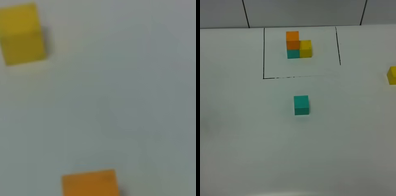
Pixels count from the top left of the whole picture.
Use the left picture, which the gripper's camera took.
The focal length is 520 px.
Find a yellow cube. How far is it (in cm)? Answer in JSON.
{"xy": [20, 33], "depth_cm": 42.0}
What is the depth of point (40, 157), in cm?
38.5
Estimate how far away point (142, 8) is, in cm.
48.1
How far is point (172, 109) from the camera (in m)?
0.407
